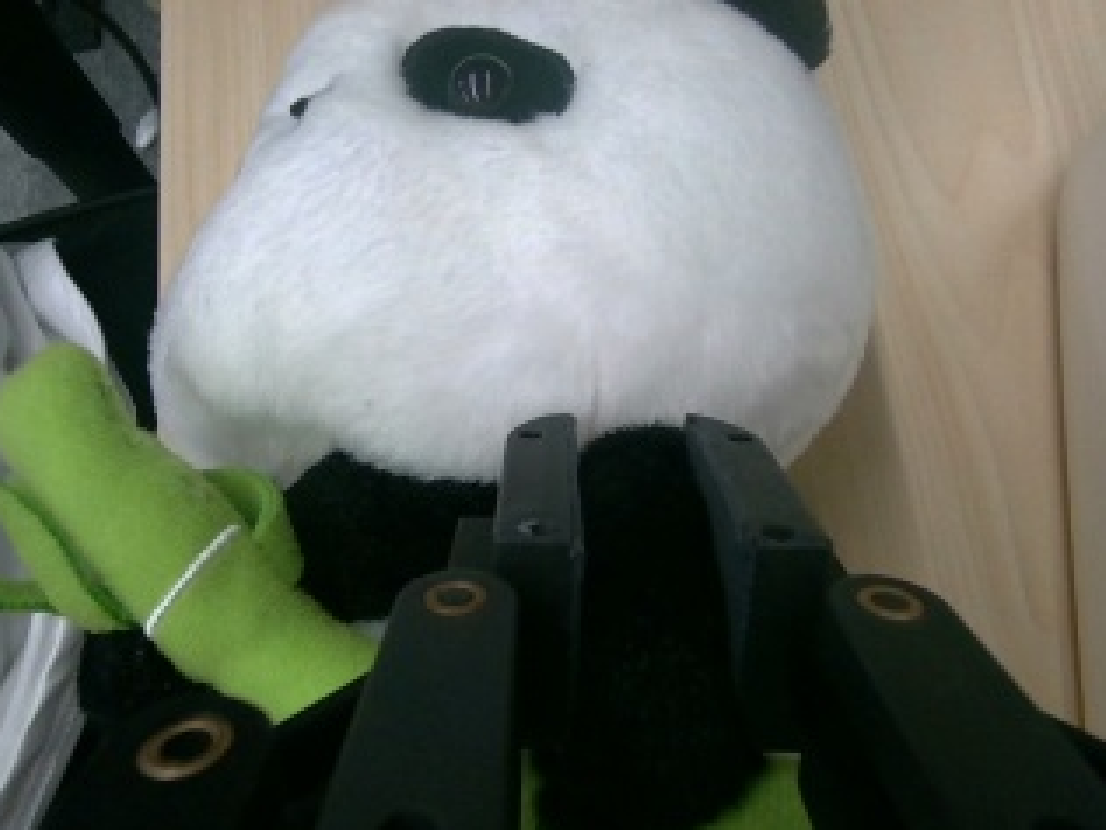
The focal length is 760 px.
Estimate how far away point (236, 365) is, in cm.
12.3
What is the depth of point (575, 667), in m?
0.080
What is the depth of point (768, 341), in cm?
13.2
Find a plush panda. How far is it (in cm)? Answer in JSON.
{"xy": [533, 229], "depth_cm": 13.4}
